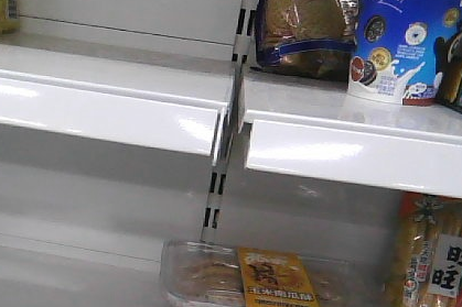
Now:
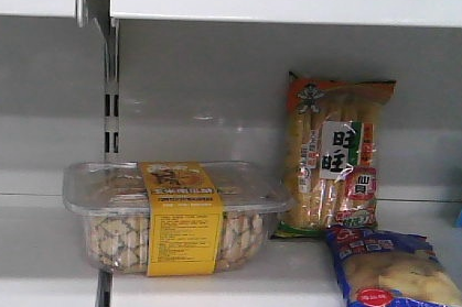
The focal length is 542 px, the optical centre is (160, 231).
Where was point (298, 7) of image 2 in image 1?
[445, 180]
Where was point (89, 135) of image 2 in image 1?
[190, 208]
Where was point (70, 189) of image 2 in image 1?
[167, 271]
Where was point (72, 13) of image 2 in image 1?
[208, 152]
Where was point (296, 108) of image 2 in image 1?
[411, 215]
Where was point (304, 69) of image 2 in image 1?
hidden
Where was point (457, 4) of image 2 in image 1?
out of view
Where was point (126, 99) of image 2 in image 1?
[232, 179]
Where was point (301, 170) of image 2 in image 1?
[408, 281]
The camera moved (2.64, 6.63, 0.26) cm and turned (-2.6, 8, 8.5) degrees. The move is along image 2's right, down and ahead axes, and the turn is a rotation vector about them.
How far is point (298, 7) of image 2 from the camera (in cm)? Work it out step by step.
Same point in image 1: (445, 180)
Lens distortion: small
Without the rotation = (445, 180) rotated by (2.6, -8, -8.5) degrees = (345, 125)
Shift in y = 125 - 7 = 118 px
Pixels from centre = 125 - 231 = -106 px
Depth = (focal length · move down - pixels from centre · move ahead) / shift = (542 · 6.63 - (-106) · 0.26) / 118 = (3593.46 - (-27.56)) / 118 = 3621.02 / 118 = 30.7 cm
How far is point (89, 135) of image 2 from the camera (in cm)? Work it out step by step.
Same point in image 1: (190, 208)
Lens distortion: small
Without the rotation = (190, 208) rotated by (2.6, -8, -8.5) degrees = (109, 185)
Shift in y = 185 - 135 = 50 px
Pixels from centre = 185 - 231 = -46 px
Depth = (focal length · move down - pixels from centre · move ahead) / shift = (542 · 6.63 - (-46) · 0.26) / 50 = (3593.46 - (-11.96)) / 50 = 3605.42 / 50 = 72.1 cm
